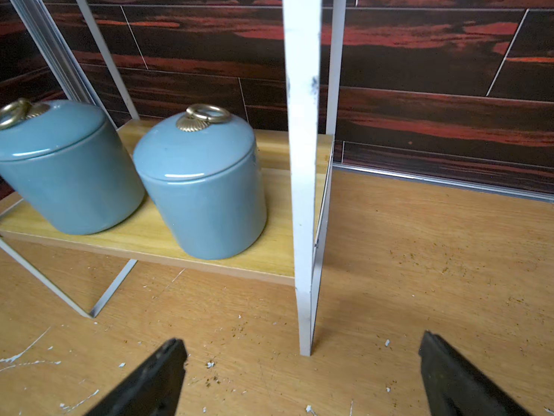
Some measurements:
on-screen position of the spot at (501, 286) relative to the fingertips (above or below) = above
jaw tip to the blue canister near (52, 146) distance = 0.197 m
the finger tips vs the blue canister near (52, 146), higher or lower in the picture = lower
